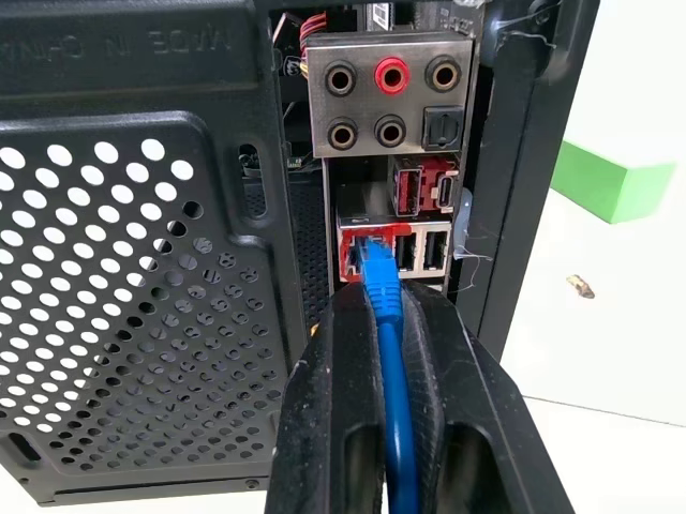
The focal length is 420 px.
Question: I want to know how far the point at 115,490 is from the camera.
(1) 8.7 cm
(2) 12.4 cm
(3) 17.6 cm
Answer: (3)

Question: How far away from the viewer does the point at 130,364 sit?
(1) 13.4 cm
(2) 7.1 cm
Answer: (1)

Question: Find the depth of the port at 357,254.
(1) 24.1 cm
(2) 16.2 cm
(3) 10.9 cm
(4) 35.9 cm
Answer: (3)

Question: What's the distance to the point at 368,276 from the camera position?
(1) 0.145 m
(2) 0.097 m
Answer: (2)

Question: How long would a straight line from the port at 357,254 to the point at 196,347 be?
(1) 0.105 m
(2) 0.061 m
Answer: (2)

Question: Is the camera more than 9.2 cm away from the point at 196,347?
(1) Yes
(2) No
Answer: (1)

